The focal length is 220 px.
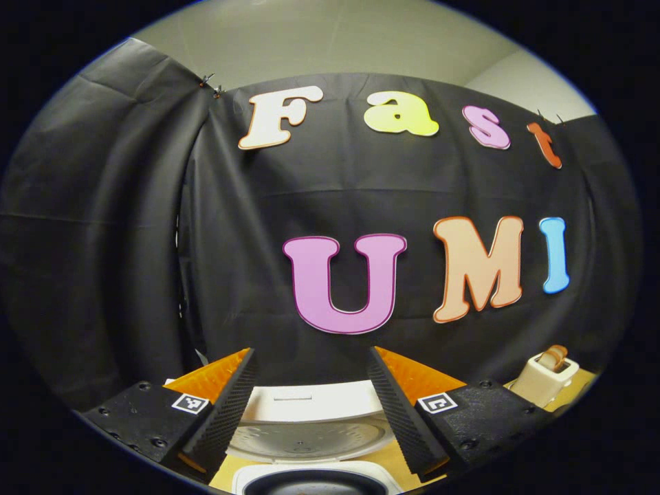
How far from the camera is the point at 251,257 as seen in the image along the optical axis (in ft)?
1.744

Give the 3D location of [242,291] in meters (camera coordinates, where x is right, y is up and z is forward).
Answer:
(-0.222, -0.127, 0.517)

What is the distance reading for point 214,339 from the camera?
1.602ft

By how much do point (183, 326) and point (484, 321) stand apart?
2.590 feet

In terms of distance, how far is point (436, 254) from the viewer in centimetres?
46.3

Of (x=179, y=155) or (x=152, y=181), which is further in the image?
(x=179, y=155)

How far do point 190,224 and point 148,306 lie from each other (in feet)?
0.903

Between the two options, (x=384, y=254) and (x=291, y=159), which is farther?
(x=291, y=159)

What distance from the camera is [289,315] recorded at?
0.499 m

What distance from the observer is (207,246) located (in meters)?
0.515

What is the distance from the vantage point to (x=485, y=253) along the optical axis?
43.8 centimetres

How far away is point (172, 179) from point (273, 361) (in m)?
0.627

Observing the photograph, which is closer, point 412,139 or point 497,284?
point 497,284

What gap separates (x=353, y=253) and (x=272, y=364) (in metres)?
0.390

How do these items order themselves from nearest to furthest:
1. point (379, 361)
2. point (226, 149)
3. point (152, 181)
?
1. point (379, 361)
2. point (152, 181)
3. point (226, 149)

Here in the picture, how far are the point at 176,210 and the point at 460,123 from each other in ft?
2.855

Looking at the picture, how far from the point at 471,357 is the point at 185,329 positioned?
2.561ft

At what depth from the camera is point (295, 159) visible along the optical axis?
54.5 cm

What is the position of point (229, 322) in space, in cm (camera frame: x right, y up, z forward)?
(-26.1, -22.3, 50.2)

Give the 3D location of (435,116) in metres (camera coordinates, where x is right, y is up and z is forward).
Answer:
(0.325, 0.441, 0.490)

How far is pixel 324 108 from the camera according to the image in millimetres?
551

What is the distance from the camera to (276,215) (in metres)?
0.538

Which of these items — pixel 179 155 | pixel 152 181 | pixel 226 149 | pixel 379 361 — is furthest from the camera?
pixel 226 149
